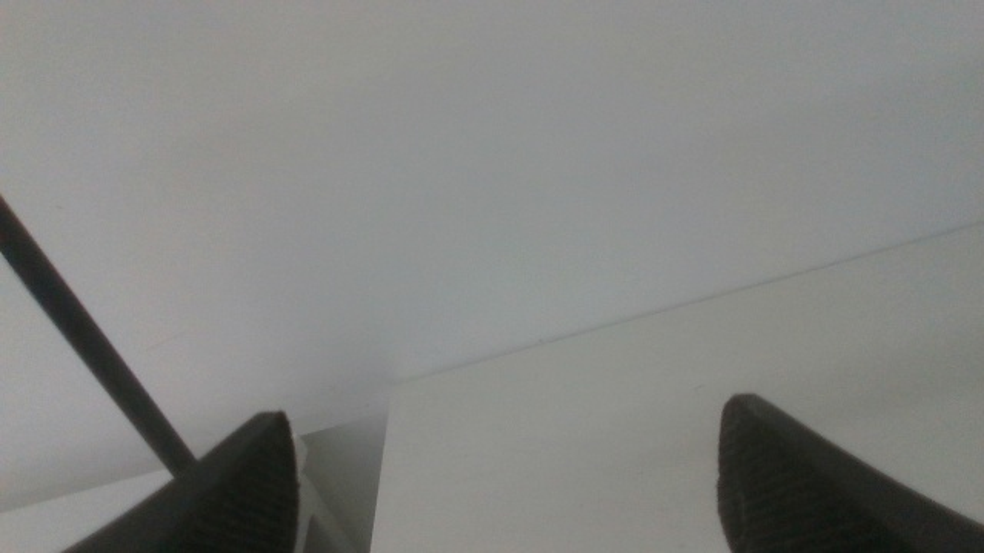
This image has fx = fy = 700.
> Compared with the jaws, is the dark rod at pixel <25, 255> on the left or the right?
left
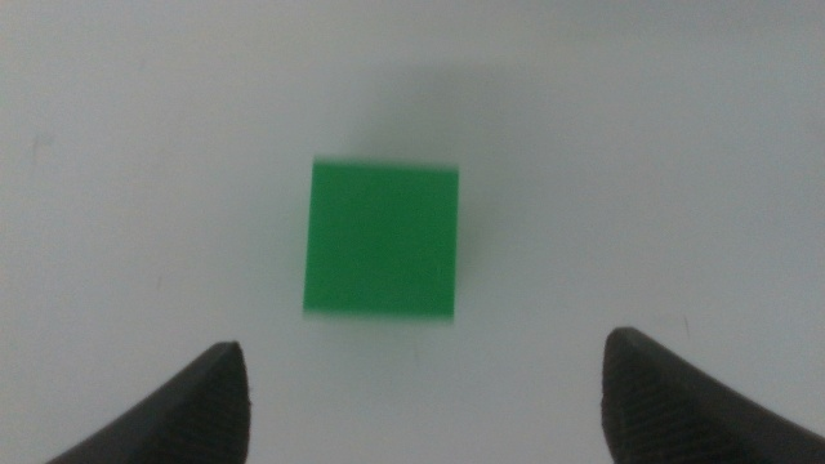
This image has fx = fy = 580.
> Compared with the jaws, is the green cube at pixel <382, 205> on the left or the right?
left
